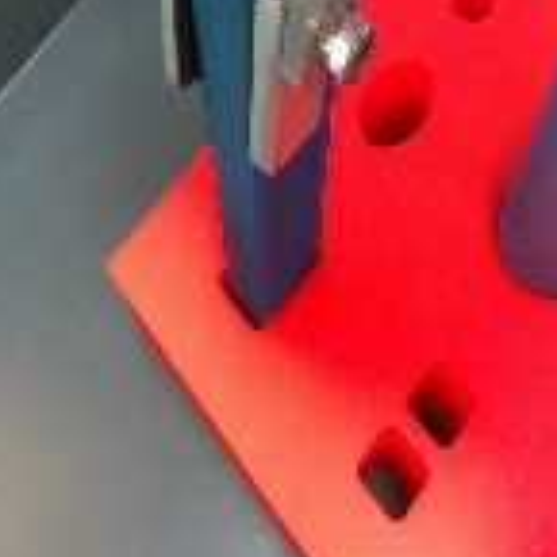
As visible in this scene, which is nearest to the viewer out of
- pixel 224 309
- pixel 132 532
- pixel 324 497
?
pixel 324 497

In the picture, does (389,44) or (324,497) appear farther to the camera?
(389,44)

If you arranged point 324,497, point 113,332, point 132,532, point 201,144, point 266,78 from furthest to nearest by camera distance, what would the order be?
point 201,144 → point 113,332 → point 132,532 → point 324,497 → point 266,78

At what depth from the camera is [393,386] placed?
0.22 meters

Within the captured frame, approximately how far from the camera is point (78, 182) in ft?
1.02

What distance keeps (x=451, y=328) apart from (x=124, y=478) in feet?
0.48

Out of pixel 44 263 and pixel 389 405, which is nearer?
pixel 389 405

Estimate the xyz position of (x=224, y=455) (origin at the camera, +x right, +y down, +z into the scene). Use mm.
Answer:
(-24, 57, 265)

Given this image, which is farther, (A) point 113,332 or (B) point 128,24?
(B) point 128,24

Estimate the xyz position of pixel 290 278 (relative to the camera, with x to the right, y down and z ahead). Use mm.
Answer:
(4, 0, 227)

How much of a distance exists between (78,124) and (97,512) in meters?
0.16

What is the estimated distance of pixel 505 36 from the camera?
258 millimetres

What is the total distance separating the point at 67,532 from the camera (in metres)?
0.26

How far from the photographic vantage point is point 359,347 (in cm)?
23.1

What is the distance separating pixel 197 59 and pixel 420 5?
152 mm

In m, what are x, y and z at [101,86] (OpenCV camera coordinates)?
(-0.102, -0.083, 0.330)

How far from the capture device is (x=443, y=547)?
203mm

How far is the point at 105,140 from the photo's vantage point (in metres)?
0.32

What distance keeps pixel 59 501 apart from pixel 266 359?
111 mm

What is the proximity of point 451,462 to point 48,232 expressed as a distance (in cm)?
21.0

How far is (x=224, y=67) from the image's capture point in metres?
0.14

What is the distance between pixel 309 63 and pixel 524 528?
143mm

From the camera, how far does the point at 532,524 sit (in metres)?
0.21
